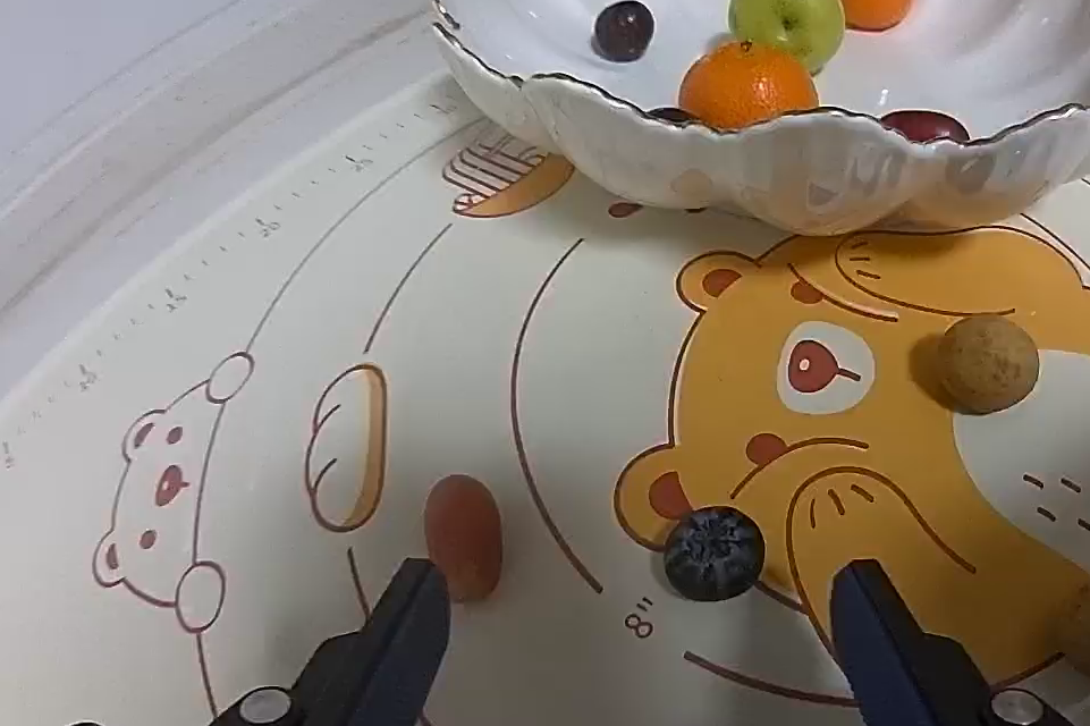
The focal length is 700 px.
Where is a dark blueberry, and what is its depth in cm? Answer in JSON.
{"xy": [717, 548], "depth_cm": 14.1}
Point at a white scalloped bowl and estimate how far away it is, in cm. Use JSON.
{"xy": [1014, 45], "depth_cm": 26.3}
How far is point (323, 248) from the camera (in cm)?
23.9
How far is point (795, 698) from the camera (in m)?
0.133
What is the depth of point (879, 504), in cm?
15.9
